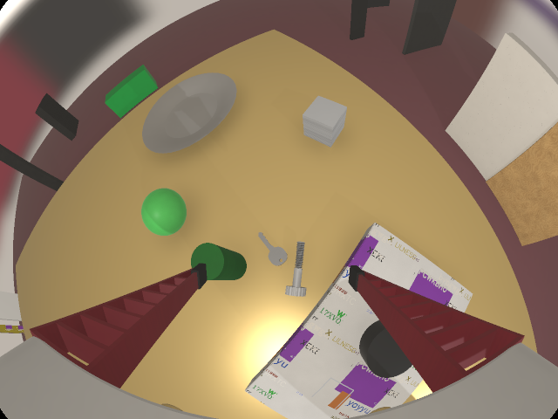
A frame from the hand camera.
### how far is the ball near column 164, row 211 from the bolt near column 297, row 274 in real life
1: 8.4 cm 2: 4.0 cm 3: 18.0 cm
3

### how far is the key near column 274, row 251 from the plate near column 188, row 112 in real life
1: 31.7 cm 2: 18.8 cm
1

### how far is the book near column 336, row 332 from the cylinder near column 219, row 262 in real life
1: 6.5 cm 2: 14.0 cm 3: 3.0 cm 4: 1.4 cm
2

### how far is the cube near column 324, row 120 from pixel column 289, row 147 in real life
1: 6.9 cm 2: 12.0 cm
1

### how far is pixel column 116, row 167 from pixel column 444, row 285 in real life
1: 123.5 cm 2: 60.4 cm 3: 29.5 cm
2

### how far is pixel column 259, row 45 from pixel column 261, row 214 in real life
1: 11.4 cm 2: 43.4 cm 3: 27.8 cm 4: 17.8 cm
2

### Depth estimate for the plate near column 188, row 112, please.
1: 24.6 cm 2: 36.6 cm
2

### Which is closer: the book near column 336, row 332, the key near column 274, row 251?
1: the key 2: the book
2

